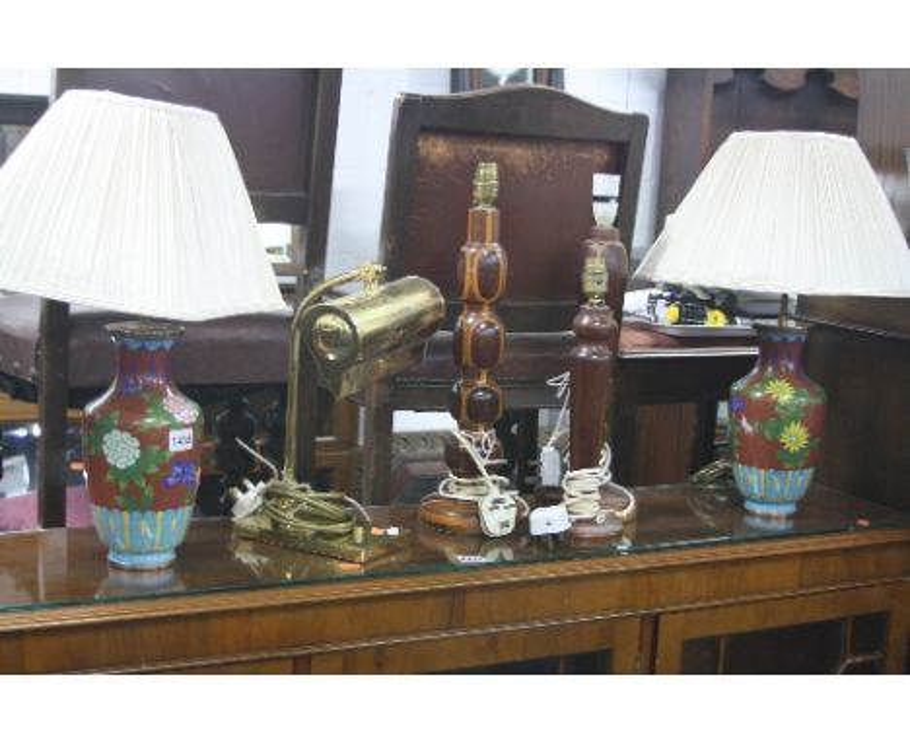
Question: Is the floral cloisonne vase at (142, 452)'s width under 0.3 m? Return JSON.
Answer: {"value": true}

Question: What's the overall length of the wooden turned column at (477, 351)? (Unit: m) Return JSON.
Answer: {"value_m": 0.46}

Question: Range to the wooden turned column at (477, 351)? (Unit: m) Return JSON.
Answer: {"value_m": 2.25}

